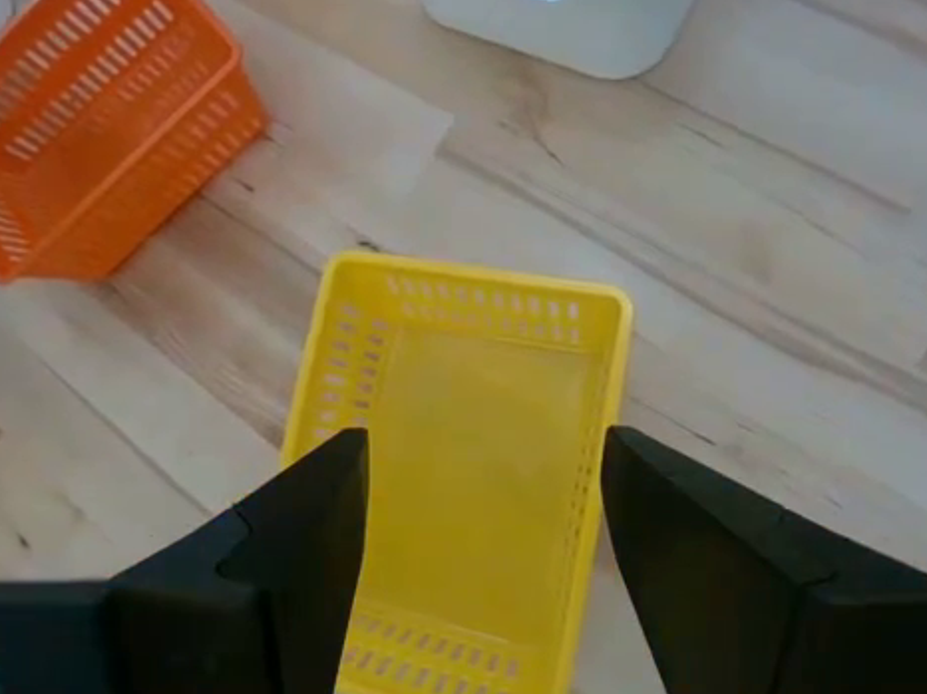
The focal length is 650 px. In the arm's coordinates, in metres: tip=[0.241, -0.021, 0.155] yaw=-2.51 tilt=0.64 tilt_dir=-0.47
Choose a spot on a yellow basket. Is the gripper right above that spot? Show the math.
Yellow basket: pixel (470, 452)
Where the gripper would land: (583, 473)
Gap right in the image ≈ -0.047 m
Gap up in the image ≈ 0.009 m
Image right, in the arm's axes = (cos(yaw), sin(yaw)) = (cos(-2.51), sin(-2.51)) = (-0.807, -0.590)
Image up, in the arm's axes = (-sin(yaw), cos(yaw)) = (0.590, -0.807)
Move = gap right · image right + gap up · image up = -0.047 · (-0.807, -0.590) + 0.009 · (0.590, -0.807) = (0.043, 0.020) m
Target = tip + move = (0.241, -0.021) + (0.043, 0.020) = (0.284, -0.001) m
Distance to move = √(0.043² + 0.020²) = 0.047 m
Lined up (within 0.02 m)? 0.047 ≥ 0.02, so no
